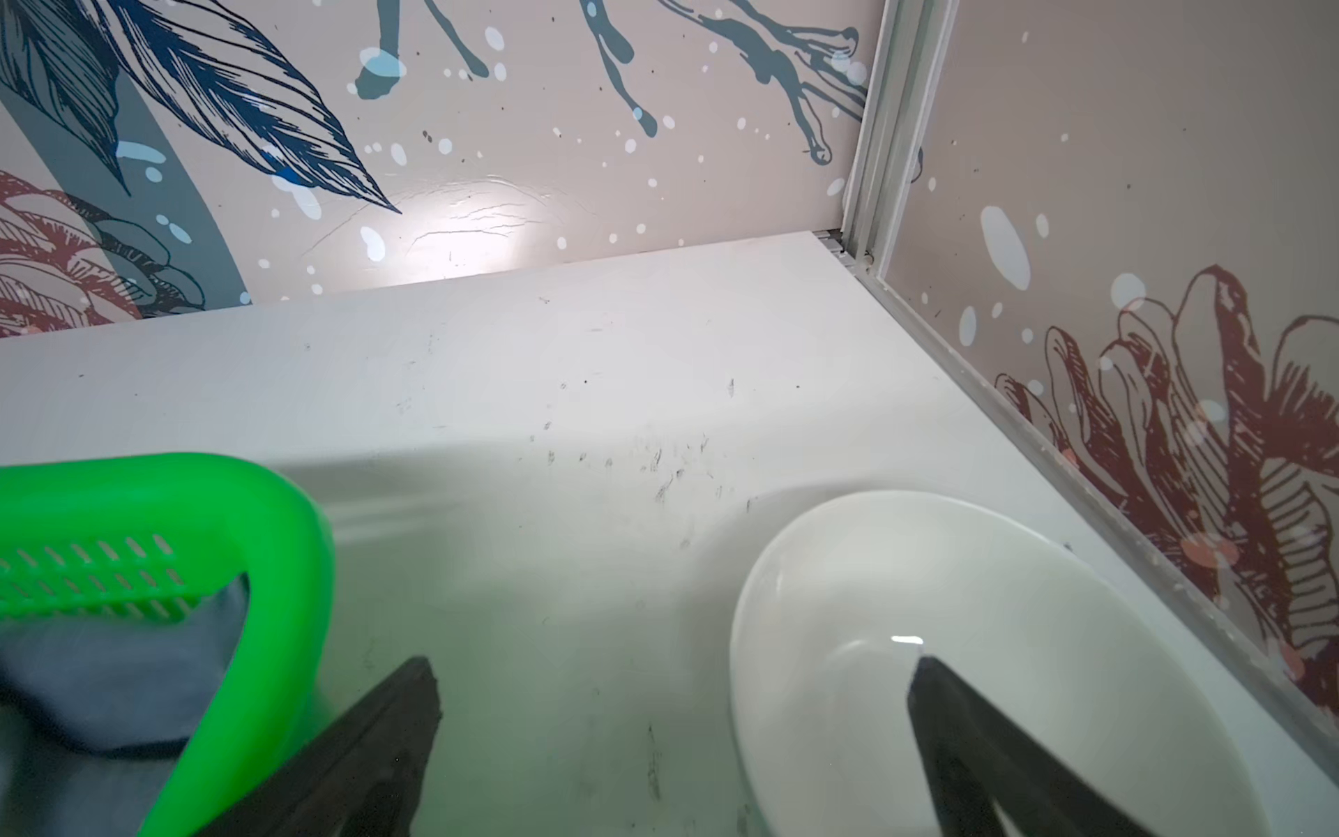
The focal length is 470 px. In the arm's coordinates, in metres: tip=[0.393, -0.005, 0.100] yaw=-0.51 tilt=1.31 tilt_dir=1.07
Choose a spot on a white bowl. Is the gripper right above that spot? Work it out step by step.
White bowl: pixel (870, 579)
Going straight down, the gripper lands at: (674, 796)
Gap right in the picture ≈ 0.076 m
Gap up in the picture ≈ 0.060 m
Picture right, in the arm's axes = (cos(yaw), sin(yaw)) = (cos(-0.51), sin(-0.51)) = (0.873, -0.488)
Picture up, in the arm's axes = (-sin(yaw), cos(yaw)) = (0.488, 0.873)
Move = gap right × picture right + gap up × picture up = 0.076 × (0.873, -0.488) + 0.060 × (0.488, 0.873) = (0.096, 0.015) m
New position = tip + move = (0.393, -0.005) + (0.096, 0.015) = (0.489, 0.010) m
Length of the move = √(0.096² + 0.015²) = 0.097 m
Lined up (within 0.02 m)? 0.097 ≥ 0.02, so no
